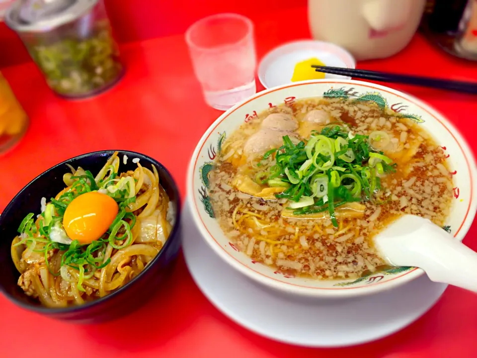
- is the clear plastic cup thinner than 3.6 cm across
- No
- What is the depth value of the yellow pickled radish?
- 52.3 cm
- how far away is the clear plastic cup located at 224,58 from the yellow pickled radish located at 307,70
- 8.4 cm
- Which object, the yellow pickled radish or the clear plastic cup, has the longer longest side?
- The clear plastic cup
